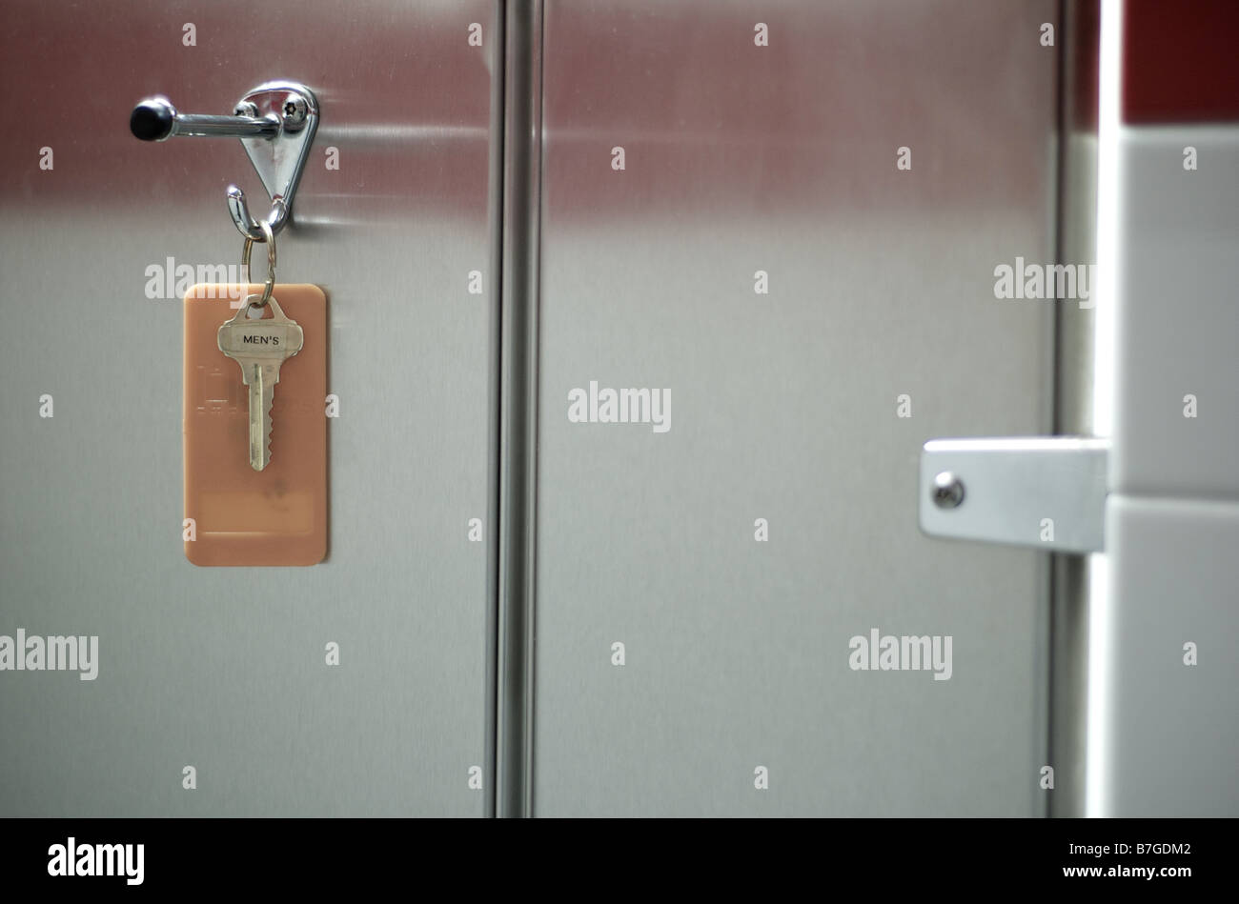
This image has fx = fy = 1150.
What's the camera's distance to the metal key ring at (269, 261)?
38 centimeters

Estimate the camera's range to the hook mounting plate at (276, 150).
38 centimeters

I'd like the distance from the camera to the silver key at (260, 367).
39 centimeters

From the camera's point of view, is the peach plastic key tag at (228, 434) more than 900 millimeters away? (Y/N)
N

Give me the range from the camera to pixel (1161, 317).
29 centimeters

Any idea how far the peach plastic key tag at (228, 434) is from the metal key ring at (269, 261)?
6 centimeters

